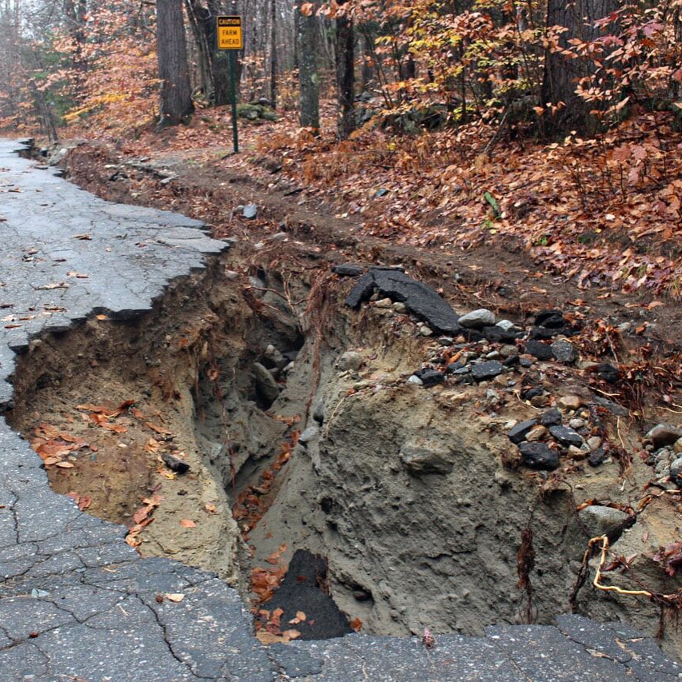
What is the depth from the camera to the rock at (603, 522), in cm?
418.0
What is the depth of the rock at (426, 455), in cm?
535.2
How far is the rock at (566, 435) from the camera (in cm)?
471.5
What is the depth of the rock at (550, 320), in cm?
612.9
